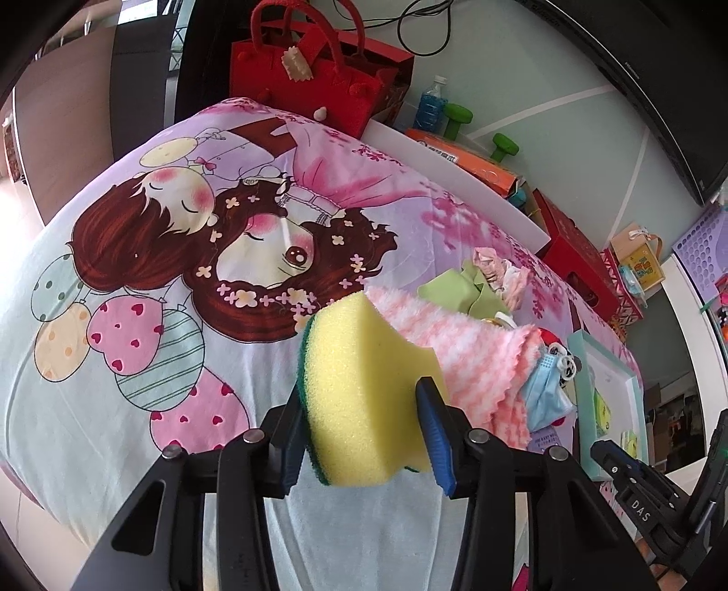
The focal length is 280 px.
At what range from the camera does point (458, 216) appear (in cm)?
38.5

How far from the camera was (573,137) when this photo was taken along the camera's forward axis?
48.2 centimetres

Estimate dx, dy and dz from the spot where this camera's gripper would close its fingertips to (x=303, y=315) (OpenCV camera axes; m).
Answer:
(-0.044, -0.033, 0.076)

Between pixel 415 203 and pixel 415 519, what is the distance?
35.8cm

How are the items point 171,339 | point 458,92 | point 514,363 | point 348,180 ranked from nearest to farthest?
point 171,339
point 514,363
point 348,180
point 458,92

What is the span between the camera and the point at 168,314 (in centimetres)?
16.4

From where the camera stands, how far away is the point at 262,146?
28.5 centimetres

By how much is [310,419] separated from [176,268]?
0.171 metres

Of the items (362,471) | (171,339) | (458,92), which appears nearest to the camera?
(362,471)

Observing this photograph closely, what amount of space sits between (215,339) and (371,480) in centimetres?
14.0

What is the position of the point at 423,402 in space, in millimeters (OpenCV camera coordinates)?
(23, 34, 101)

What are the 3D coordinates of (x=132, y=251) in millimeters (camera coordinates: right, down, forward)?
(-185, -49, 164)

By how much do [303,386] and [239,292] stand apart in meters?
0.129

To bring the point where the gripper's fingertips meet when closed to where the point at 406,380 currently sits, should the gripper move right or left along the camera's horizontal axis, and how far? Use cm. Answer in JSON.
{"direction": "right", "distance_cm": 1.8}

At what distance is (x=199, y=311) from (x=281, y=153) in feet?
0.751

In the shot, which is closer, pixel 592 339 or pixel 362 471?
pixel 362 471

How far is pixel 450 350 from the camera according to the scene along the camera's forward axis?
21.0 cm

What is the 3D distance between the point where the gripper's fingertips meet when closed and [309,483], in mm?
82

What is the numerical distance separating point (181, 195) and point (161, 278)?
0.087m

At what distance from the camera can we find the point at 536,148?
55.9 centimetres

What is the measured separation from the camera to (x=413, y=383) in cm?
11.4

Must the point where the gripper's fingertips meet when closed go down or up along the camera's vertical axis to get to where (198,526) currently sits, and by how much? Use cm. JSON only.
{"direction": "down", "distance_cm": 2.4}

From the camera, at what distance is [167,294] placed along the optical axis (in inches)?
6.66

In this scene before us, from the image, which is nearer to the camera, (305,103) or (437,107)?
(305,103)

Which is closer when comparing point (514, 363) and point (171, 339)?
point (171, 339)

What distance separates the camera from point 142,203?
178 mm

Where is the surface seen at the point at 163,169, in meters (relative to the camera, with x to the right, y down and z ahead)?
(-0.198, -0.142, 0.198)
